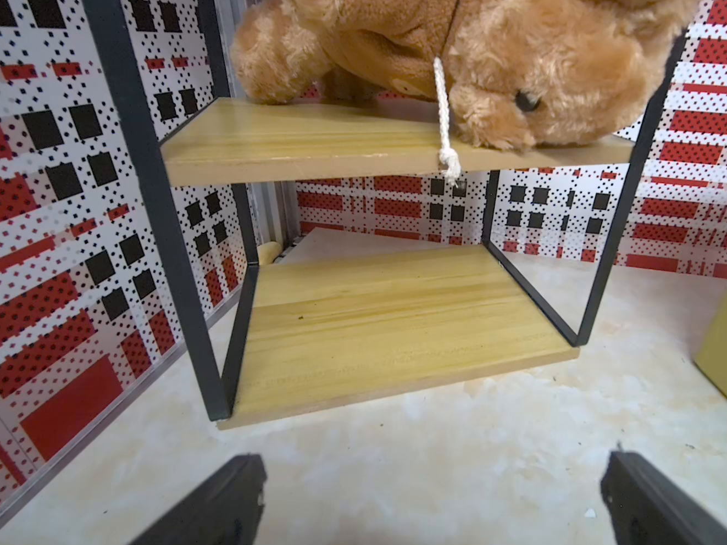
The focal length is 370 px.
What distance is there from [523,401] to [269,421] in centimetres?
18.9

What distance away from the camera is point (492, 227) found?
49.9 cm

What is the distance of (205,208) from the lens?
45.6cm

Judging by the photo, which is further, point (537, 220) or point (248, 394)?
point (537, 220)

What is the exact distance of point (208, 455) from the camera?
26.6cm

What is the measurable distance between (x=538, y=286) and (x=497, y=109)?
266 millimetres

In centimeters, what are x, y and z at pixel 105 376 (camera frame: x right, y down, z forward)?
(-21.4, 8.3, 36.9)

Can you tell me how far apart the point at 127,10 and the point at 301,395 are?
0.32 metres

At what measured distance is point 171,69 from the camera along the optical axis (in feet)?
1.27

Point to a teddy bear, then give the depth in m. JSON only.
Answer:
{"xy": [499, 33], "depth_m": 0.170}

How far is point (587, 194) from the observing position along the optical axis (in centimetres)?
43.9

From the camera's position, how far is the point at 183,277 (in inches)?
8.43

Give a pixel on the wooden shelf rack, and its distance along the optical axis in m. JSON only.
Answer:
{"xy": [386, 314], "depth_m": 0.357}

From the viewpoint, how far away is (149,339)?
0.41 metres

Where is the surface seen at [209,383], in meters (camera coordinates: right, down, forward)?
(-0.091, 0.064, 0.253)

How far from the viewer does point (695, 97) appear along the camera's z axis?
0.35m

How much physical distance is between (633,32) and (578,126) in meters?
0.05

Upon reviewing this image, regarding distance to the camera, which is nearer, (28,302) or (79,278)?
(28,302)

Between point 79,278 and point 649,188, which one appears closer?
point 79,278
